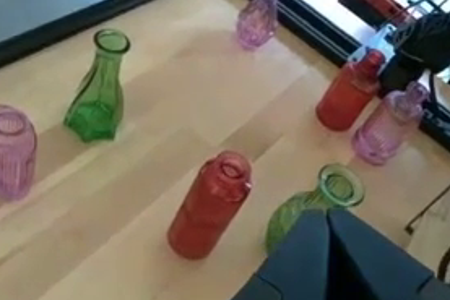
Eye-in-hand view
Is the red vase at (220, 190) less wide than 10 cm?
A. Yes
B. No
A.
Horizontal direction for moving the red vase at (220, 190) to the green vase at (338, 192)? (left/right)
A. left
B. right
B.
